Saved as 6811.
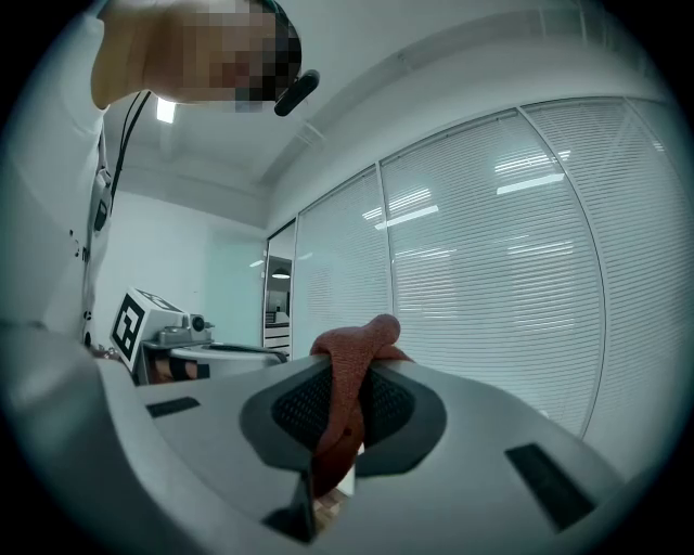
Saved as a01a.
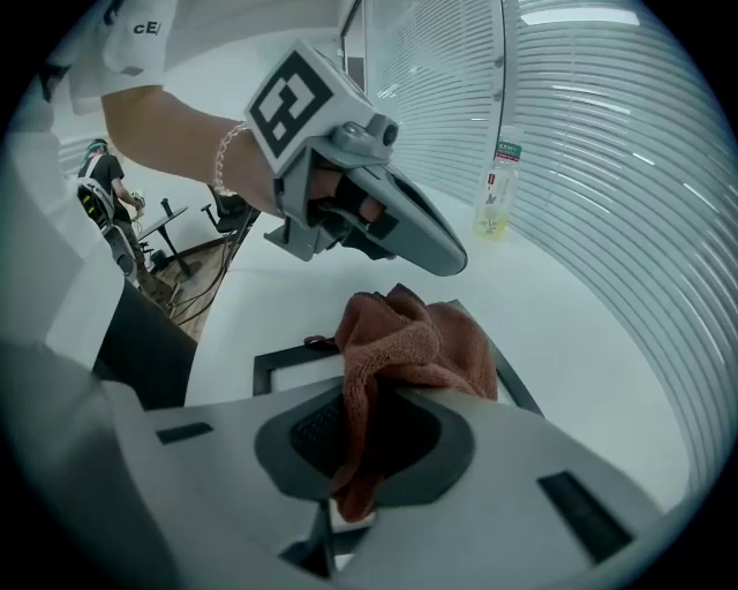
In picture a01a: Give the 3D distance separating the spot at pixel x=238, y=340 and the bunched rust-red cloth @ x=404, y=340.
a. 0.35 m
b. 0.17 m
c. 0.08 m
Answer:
b
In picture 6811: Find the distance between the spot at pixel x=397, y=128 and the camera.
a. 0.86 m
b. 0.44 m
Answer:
a
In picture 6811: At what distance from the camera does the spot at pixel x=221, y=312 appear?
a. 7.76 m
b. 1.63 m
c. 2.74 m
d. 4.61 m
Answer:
b
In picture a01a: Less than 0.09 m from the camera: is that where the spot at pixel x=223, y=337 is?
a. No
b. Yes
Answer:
a
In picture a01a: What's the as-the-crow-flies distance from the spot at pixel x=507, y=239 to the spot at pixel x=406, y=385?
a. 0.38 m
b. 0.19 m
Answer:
a
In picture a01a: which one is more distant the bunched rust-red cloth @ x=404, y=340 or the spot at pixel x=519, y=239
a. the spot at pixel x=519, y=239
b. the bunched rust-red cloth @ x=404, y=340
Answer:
a
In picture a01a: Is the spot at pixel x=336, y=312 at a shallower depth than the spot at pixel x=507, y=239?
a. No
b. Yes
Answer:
b
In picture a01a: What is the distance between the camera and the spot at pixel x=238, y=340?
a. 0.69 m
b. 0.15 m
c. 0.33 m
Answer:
b
